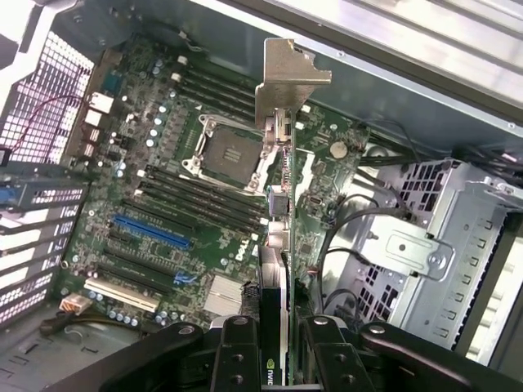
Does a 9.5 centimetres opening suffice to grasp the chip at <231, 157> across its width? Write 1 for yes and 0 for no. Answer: 1
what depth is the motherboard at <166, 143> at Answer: 37.2 centimetres
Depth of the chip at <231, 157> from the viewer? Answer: 37.4 centimetres
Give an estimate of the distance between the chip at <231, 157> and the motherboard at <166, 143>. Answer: 7.7 centimetres
